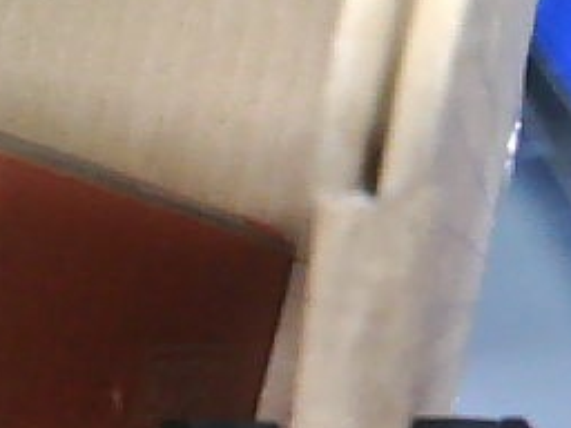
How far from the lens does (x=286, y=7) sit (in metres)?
0.267

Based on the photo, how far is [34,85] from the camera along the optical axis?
278 millimetres

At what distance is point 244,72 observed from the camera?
0.871 feet

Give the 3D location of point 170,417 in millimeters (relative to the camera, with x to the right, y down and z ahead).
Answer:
(-18, 33, 178)

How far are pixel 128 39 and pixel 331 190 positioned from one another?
0.192 m

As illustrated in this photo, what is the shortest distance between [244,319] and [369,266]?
113mm

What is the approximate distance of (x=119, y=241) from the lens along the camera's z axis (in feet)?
0.489

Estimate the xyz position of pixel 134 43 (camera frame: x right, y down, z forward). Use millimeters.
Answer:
(-37, -42, 274)

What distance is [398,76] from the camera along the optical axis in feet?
0.315

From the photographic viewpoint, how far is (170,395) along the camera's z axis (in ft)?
0.576

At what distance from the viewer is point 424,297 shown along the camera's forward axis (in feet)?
0.322

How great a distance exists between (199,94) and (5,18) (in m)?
0.057

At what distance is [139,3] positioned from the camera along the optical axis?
0.906ft

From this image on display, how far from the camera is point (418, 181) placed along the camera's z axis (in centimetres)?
9.2

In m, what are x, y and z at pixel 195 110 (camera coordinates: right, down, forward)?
(-0.022, -0.025, 0.268)

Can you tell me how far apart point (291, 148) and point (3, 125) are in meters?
0.076
